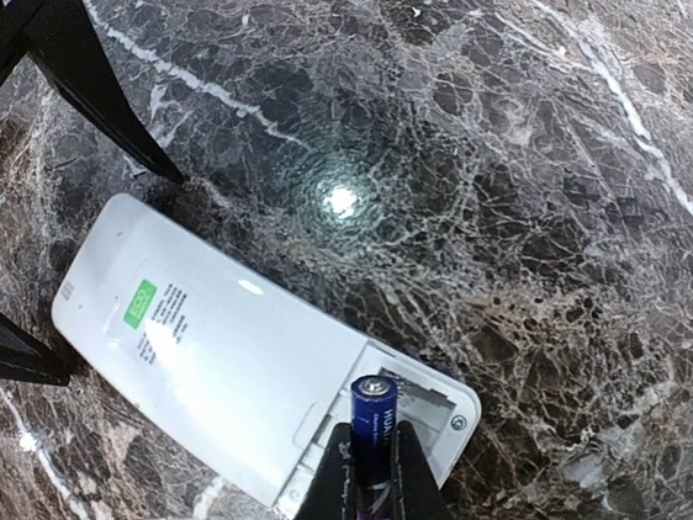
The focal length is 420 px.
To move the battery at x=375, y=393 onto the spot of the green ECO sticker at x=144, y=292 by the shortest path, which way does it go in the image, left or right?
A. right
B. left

B

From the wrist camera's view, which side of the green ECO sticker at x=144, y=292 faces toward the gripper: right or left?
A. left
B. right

B

